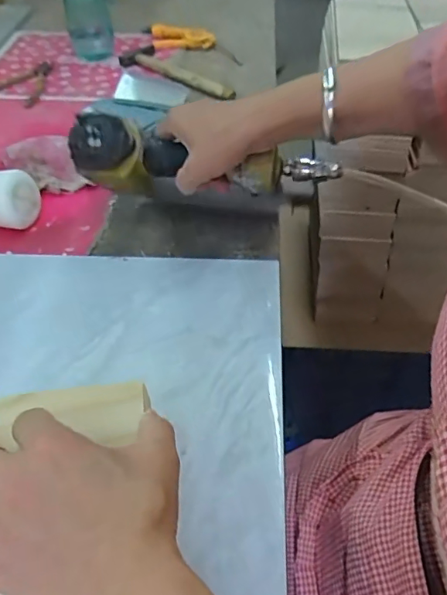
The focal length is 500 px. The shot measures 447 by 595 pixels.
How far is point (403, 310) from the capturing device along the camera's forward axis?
2.564ft

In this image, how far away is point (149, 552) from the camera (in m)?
0.23

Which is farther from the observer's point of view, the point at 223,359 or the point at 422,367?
the point at 422,367

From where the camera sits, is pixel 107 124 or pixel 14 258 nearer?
pixel 107 124

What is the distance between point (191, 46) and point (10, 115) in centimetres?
38.1

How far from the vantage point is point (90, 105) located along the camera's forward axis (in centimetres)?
78.8

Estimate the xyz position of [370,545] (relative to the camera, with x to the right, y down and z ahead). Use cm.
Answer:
(10.5, 17.6, 34.6)

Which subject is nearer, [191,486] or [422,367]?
[191,486]

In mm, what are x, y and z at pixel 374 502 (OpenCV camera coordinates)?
(115, 155, 369)

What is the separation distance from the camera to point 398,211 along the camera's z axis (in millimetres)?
660

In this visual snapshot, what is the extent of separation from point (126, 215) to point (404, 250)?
15.34 inches

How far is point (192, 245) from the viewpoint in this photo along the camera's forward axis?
0.57m

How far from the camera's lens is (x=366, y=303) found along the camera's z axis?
0.78 meters

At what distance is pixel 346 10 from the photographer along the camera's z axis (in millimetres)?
705

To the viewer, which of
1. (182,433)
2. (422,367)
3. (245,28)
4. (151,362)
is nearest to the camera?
(182,433)

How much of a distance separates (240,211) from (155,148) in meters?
0.15

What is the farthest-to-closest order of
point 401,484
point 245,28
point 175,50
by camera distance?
point 245,28 > point 175,50 > point 401,484

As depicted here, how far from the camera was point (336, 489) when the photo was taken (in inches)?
16.99

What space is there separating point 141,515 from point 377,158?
0.50 metres

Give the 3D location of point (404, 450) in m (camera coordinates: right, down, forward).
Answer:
(0.146, 0.123, 0.391)

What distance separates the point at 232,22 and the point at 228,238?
83.2 centimetres

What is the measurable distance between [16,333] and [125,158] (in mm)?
190

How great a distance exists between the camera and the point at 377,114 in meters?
0.40
